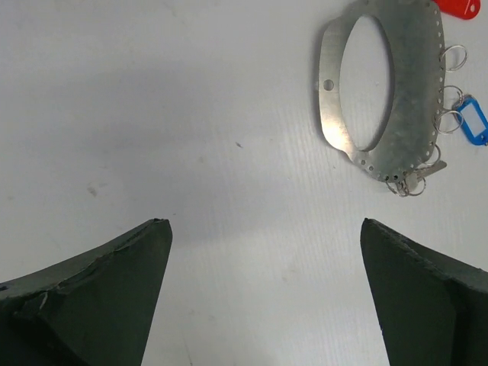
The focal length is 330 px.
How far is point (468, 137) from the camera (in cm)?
30.3
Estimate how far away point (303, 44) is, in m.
0.275
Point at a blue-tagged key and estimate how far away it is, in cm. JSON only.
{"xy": [475, 126], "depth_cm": 30.1}
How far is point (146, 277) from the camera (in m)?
0.121
